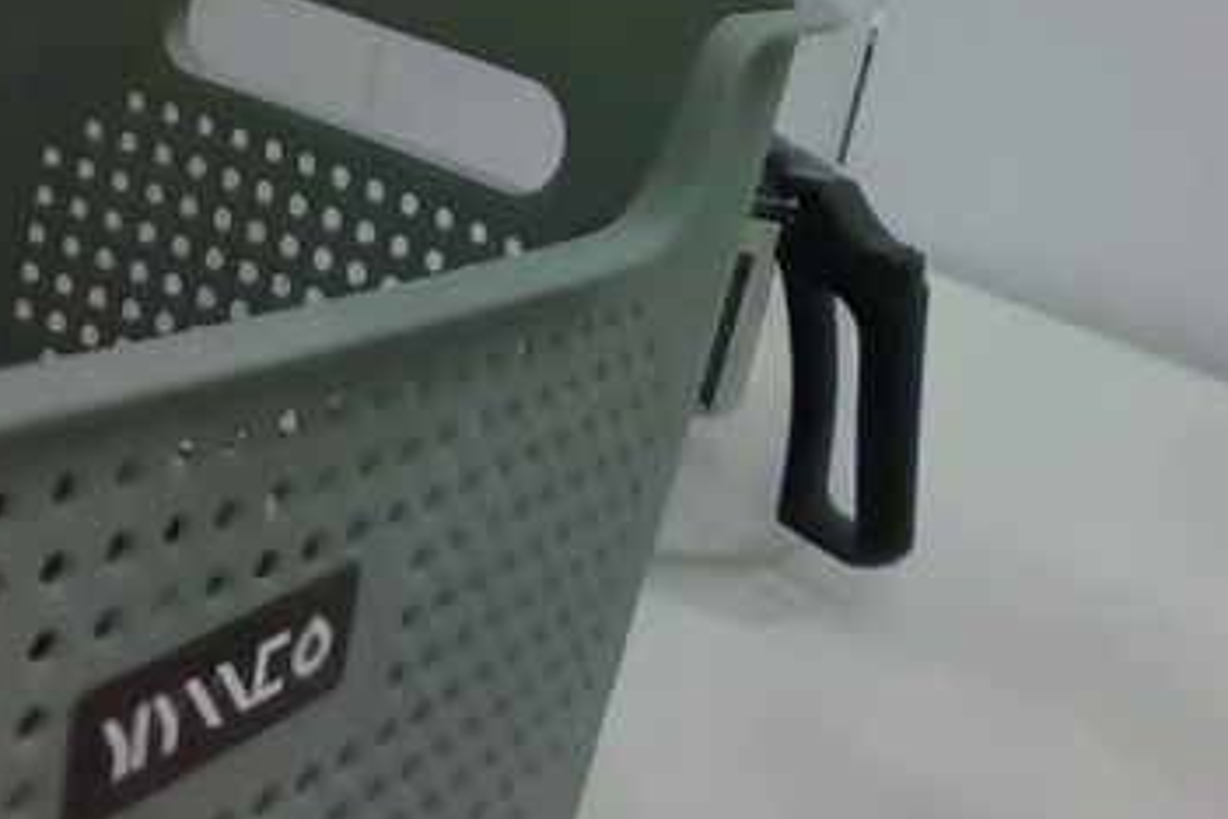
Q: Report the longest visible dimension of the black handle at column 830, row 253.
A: 11.0 centimetres.
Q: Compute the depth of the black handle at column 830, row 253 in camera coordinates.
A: 59.7 centimetres.
